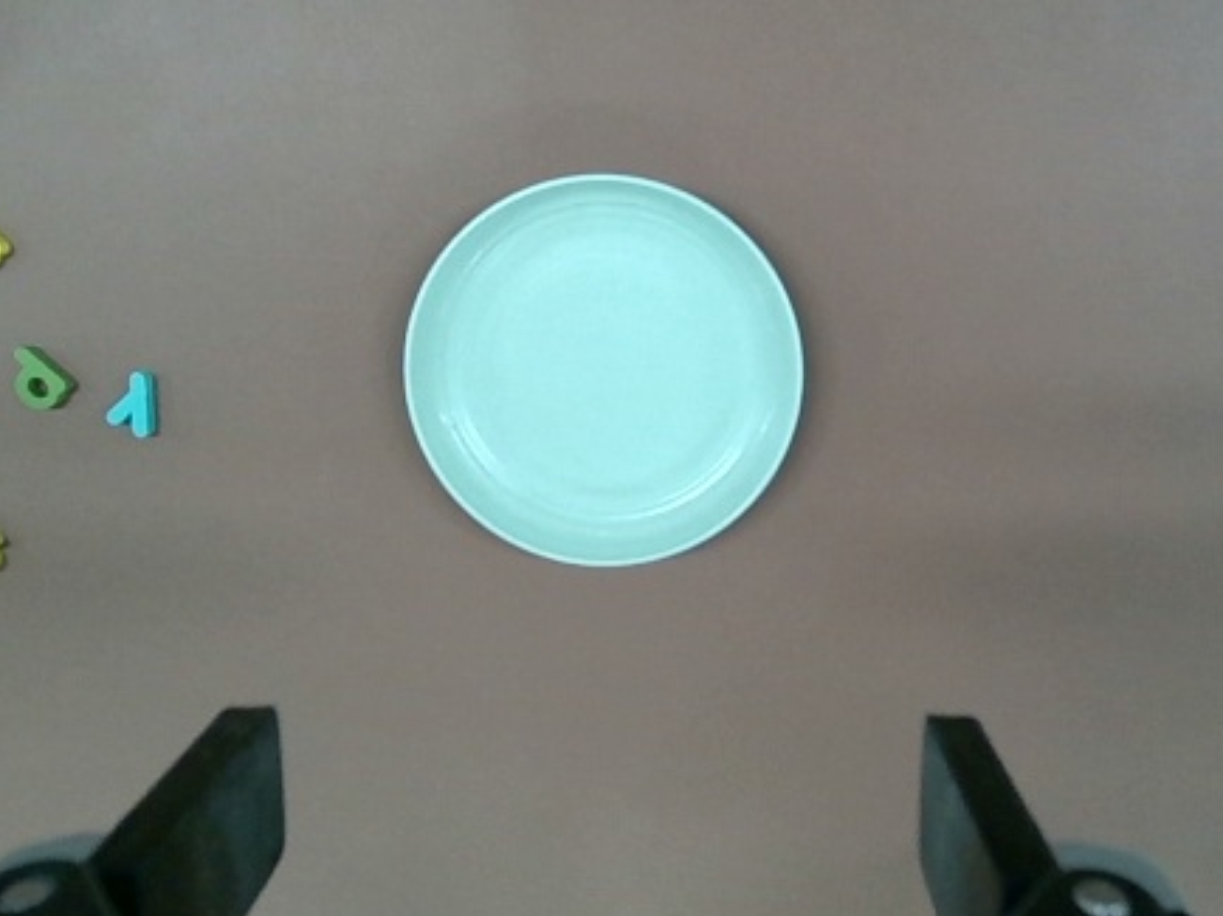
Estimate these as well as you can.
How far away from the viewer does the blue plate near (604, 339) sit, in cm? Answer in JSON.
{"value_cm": 55.8}

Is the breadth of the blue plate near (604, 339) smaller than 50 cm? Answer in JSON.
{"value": true}

